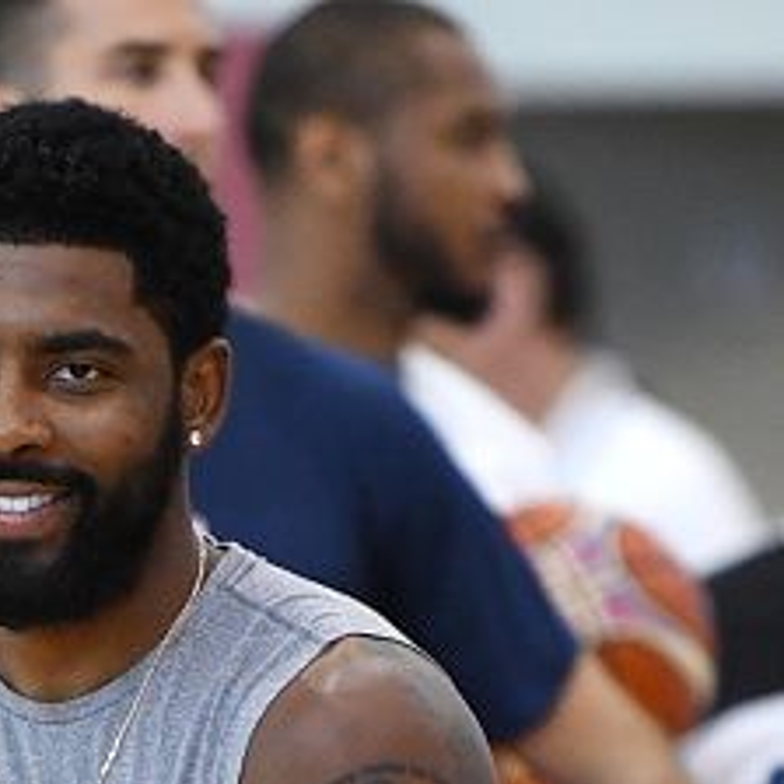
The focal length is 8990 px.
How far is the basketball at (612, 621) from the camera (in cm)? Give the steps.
Edges: (511, 514), (709, 711)
Actual span ≈ 34.5 cm
Apparent span = sqrt((709 - 511)^2 + (711 - 514)^2) = 279 px
Distance from the camera = focal length * actual span / apparent span = 8990 * 34.5 / 279 = 1111.7 cm
